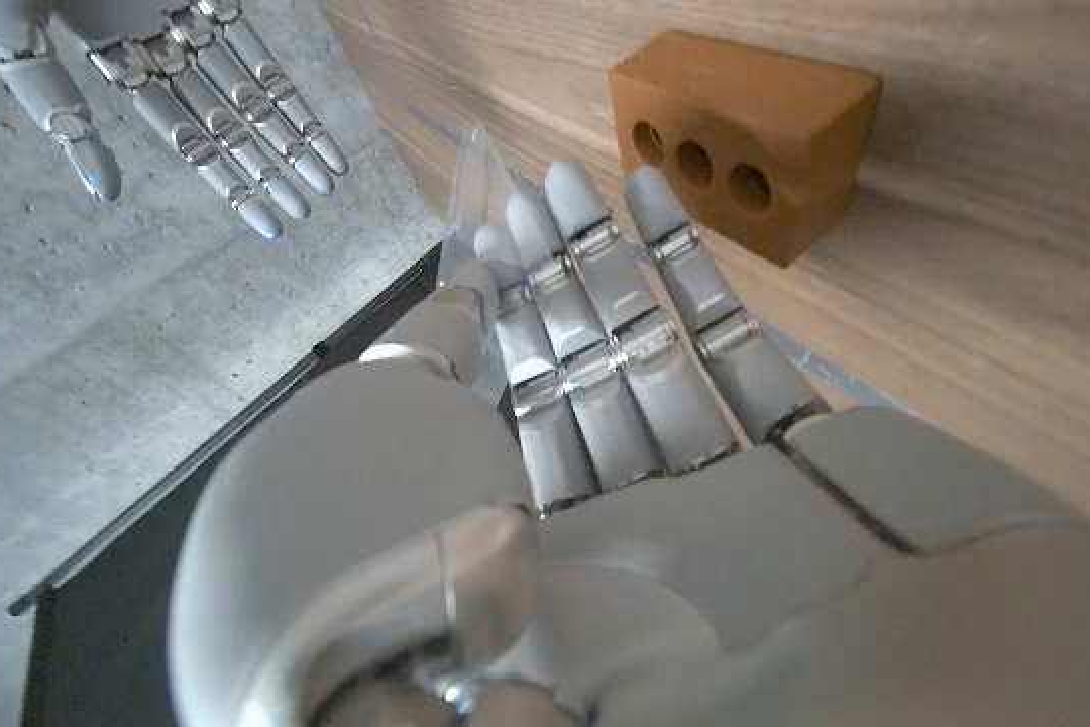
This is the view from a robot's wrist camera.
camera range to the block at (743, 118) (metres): 0.155
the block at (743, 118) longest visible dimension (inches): 4.0
